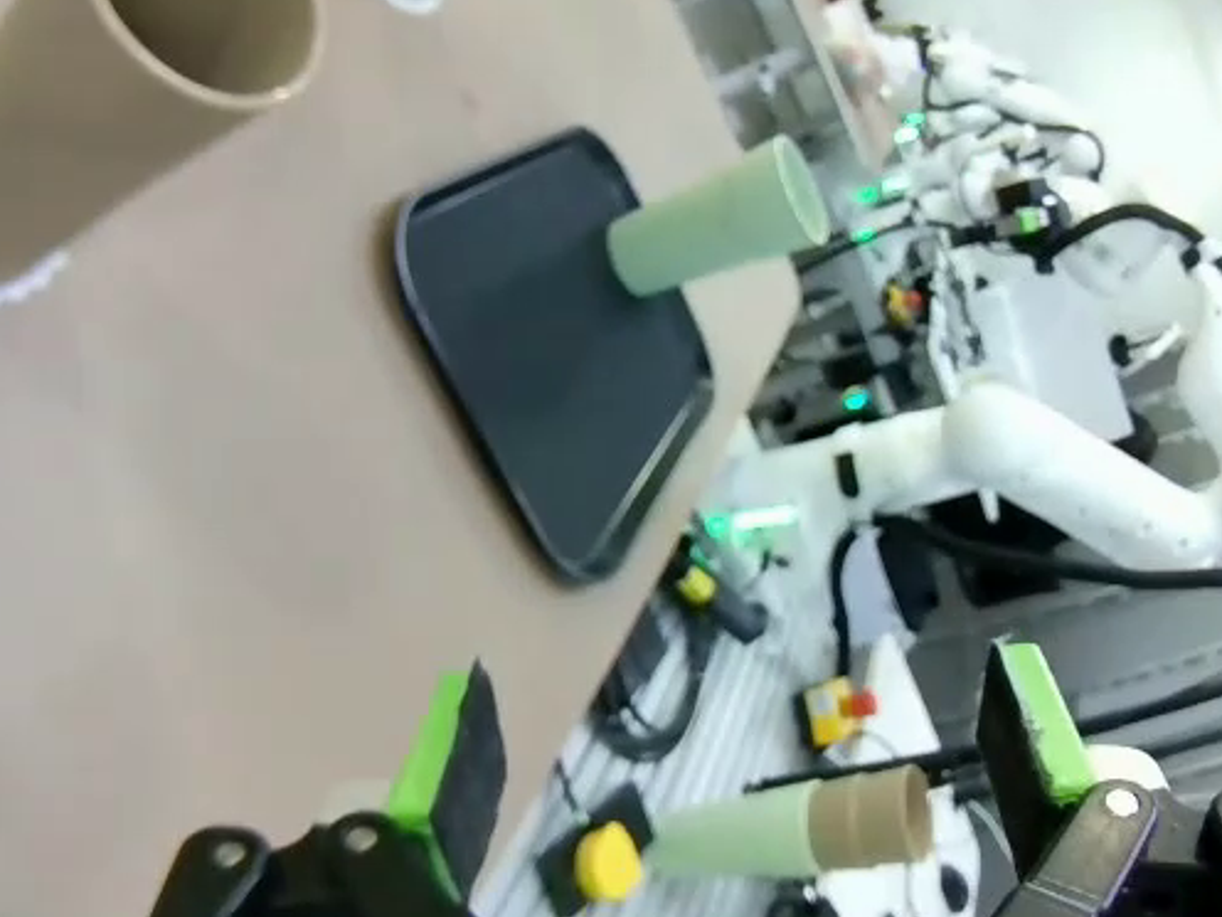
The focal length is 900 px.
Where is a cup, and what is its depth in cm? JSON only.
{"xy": [760, 210], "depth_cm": 65.0}
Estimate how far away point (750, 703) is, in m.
1.021
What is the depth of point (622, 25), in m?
0.909
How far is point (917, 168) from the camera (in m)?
3.167
